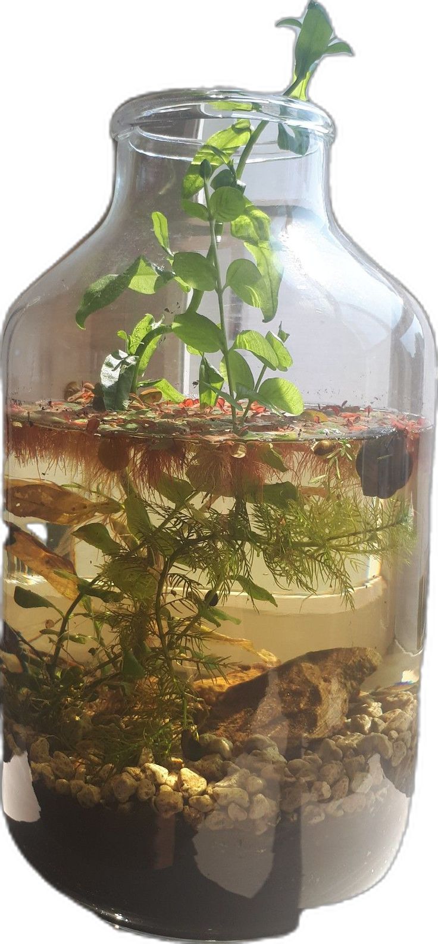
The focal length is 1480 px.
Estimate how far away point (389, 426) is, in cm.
68.5
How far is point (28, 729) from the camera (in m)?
0.698
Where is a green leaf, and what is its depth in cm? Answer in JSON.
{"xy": [268, 277], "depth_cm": 65.0}
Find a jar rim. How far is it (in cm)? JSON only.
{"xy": [215, 107], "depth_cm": 67.0}
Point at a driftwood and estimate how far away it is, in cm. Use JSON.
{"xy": [294, 698], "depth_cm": 64.8}
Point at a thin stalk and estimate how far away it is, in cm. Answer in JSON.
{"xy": [221, 299], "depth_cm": 65.2}
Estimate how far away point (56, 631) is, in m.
0.681
